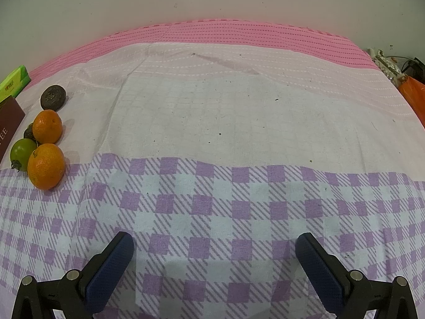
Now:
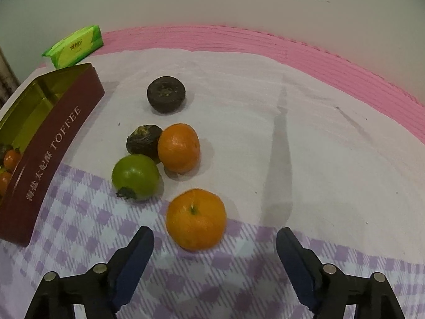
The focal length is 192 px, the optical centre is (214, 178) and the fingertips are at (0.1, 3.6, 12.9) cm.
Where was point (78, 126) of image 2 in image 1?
[8, 142]
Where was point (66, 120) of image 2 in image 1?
out of view
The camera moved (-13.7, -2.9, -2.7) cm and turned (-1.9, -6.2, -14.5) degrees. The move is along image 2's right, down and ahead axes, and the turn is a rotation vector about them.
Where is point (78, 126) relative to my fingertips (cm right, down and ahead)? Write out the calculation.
Match in image 1: (8, 142)
Lens distortion: too large to triangulate
Depth ≈ 17.7 cm
Right of the camera ≈ -15.8 cm
Down from the camera ≈ -6.0 cm
From the fingertips = (right, down, depth) - fingertips = (-15.8, -6.0, 17.7) - (0.1, 3.6, 12.9) = (-15.9, -9.6, 4.8) cm
Would closing now pinch that exact spot? no
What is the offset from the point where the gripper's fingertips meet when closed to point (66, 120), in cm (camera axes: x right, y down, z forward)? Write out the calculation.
Match in image 1: out of view, so can't triangulate
Depth ≈ 16.0 cm
Right of the camera ≈ -16.5 cm
Down from the camera ≈ -6.4 cm
From the fingertips = (right, down, depth) - fingertips = (-16.5, -6.4, 16.0) - (0.1, 3.6, 12.9) = (-16.6, -10.0, 3.1) cm
Would closing now pinch that exact spot? no
